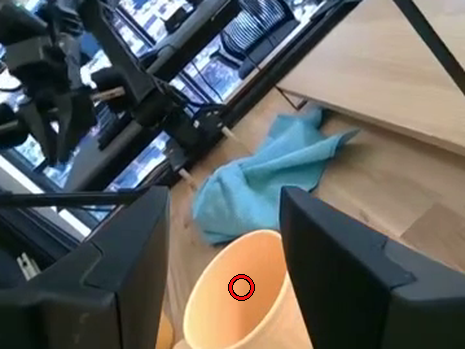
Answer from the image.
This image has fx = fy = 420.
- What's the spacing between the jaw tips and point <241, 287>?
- Approx. 20.4 cm.
